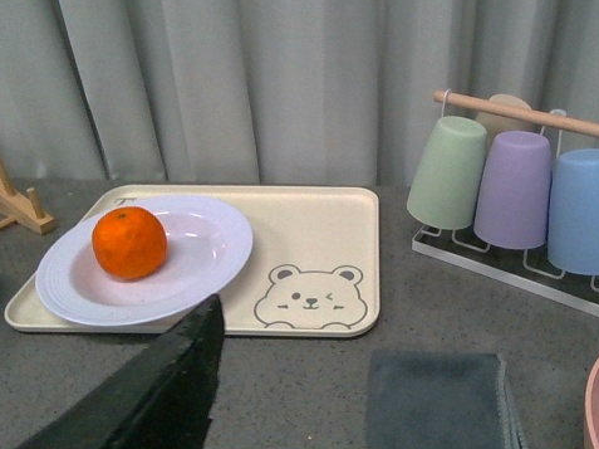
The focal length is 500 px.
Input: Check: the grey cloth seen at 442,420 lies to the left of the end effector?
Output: no
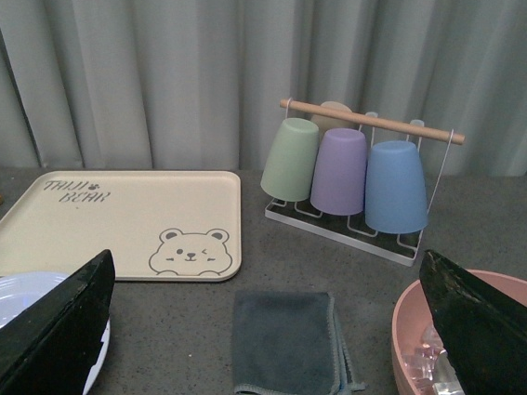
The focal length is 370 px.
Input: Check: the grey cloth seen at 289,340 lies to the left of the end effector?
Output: no
